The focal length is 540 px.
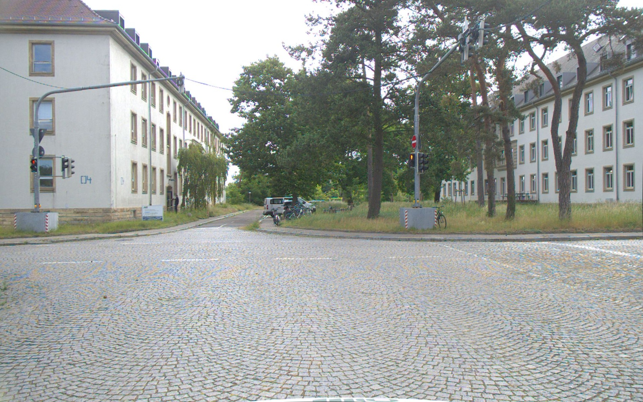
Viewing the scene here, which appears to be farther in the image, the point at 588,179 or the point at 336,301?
the point at 588,179

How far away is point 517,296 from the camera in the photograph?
8663mm

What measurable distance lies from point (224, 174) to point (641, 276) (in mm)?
47194

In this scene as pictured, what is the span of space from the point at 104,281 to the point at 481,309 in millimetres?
7210

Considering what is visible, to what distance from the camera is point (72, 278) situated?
10844 millimetres

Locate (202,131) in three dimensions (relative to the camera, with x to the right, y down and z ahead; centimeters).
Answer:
(-1671, -845, 7282)

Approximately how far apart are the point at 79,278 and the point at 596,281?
10.3 meters

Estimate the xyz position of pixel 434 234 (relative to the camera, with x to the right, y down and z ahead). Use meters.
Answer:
(4.64, 1.50, 23.36)

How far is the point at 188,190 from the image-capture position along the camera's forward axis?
55231 mm

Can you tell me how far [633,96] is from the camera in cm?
4501

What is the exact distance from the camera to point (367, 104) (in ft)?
95.6

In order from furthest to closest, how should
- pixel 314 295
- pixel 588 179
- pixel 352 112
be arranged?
pixel 588 179, pixel 352 112, pixel 314 295

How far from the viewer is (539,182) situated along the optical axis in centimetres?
6185

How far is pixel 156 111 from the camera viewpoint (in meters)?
46.6

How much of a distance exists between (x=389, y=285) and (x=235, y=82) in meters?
39.6

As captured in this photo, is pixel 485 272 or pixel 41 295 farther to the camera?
pixel 485 272

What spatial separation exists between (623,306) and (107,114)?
32.9 meters

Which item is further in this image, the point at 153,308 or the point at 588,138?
the point at 588,138

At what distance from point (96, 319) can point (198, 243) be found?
40.8 ft

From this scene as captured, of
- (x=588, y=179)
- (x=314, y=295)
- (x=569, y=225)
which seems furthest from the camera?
(x=588, y=179)

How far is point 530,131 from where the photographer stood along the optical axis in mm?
63897

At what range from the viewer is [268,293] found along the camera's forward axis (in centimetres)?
890

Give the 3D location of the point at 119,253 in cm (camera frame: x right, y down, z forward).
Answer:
(-615, 156, 1600)
